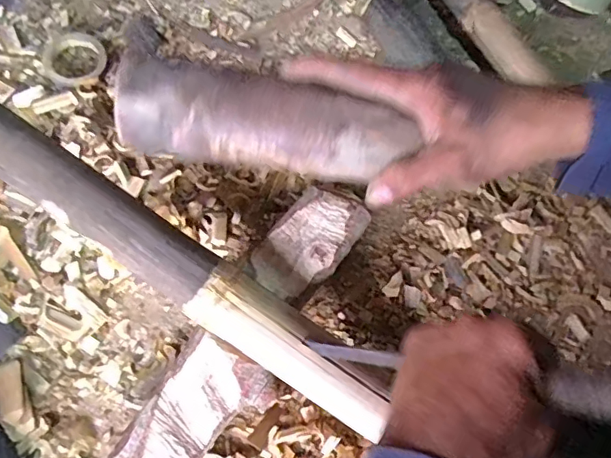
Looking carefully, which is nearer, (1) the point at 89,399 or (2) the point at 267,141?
(2) the point at 267,141

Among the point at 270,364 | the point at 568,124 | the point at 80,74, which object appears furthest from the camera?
the point at 80,74

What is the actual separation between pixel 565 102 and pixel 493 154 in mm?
53

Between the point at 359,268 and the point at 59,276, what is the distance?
1.040ft

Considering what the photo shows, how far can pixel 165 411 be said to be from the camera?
468 mm

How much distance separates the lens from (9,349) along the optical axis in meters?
0.537

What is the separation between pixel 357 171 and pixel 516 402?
174 millimetres

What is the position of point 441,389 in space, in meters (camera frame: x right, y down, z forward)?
(0.081, 0.095, 0.316)

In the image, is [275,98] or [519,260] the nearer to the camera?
[275,98]

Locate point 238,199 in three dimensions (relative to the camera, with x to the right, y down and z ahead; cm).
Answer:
(-7.2, -3.2, 58.0)

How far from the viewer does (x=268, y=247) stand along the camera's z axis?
20.75 inches

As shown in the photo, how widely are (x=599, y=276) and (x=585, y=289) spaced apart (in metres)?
0.022

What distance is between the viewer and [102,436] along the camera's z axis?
0.511 m

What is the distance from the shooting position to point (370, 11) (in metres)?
0.637

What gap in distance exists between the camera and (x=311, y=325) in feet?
1.550

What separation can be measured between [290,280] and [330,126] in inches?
7.87

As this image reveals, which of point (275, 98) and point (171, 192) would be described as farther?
point (171, 192)

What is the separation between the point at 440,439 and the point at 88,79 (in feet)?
1.899

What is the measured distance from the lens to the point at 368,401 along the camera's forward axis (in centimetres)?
44.6

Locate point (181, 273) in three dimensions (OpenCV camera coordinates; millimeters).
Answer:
(-106, 38, 457)

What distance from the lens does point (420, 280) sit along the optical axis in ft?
1.820

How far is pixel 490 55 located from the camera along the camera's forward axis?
0.633 metres

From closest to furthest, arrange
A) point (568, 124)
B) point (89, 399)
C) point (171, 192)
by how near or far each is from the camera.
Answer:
1. point (568, 124)
2. point (89, 399)
3. point (171, 192)
